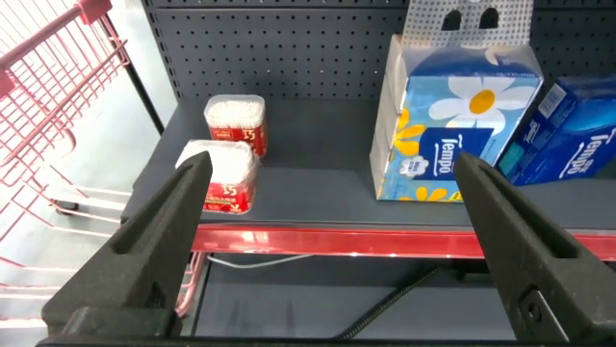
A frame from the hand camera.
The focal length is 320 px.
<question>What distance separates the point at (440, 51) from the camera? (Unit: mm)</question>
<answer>around 321 mm</answer>
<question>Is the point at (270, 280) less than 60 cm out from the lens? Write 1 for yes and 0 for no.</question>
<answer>0</answer>
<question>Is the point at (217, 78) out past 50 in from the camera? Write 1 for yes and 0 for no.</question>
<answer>0</answer>
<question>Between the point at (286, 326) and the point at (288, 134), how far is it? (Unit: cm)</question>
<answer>around 46.1 cm</answer>
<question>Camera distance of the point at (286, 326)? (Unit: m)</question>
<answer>around 0.728 m</answer>
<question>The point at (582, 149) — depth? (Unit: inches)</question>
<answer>around 16.2 in</answer>
